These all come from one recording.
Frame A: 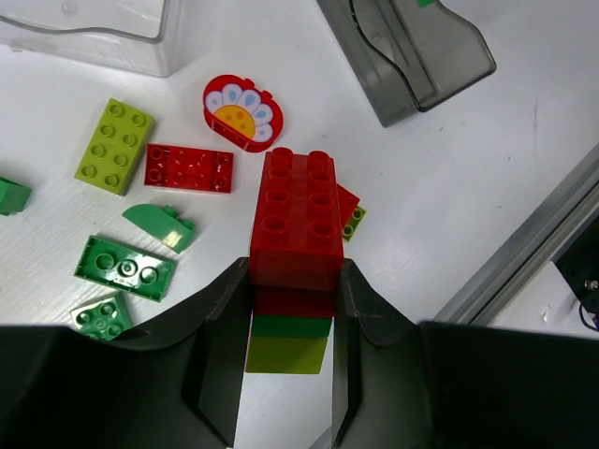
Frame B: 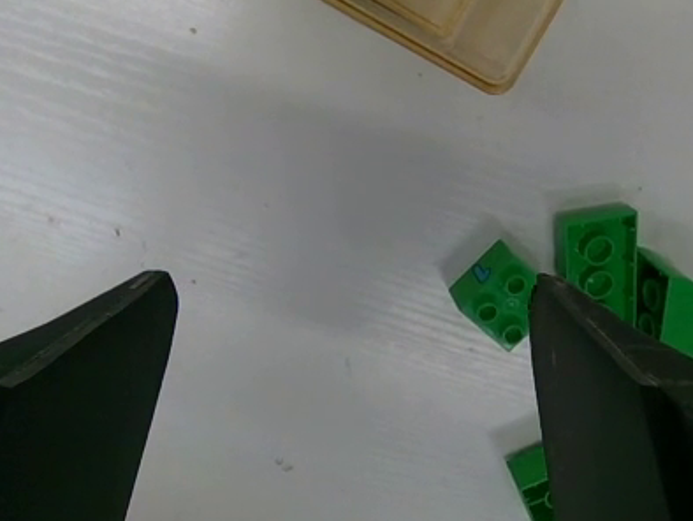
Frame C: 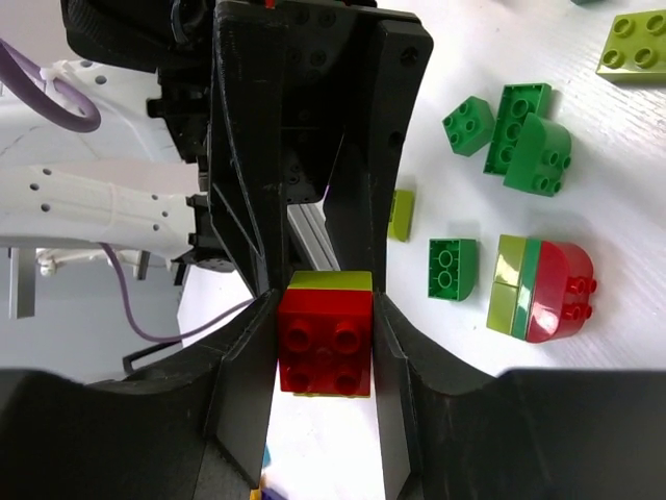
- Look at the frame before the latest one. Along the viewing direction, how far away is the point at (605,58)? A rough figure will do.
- The point at (605,58) is at a depth of 26 cm.
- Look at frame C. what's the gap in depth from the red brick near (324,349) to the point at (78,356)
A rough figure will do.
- Seen from the camera, the point at (78,356) lies further off than the red brick near (324,349) by about 173 cm.
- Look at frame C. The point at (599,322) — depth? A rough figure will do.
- Along the camera's viewing axis, the point at (599,322) is 24 cm out.
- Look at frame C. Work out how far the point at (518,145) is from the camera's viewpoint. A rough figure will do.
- Measured from the camera, the point at (518,145) is 26 cm away.
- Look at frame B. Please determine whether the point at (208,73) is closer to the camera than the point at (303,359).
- Yes.
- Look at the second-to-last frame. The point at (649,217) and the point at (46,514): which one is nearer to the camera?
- Between the point at (649,217) and the point at (46,514), the one closer to the camera is the point at (46,514).
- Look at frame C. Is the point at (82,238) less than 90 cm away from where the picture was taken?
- Yes.
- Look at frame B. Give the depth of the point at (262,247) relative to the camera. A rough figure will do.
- The photo places the point at (262,247) at a depth of 28 cm.
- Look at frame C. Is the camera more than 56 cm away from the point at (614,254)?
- No.
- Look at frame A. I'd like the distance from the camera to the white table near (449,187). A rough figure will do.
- From where the picture was taken, the white table near (449,187) is about 35 cm away.
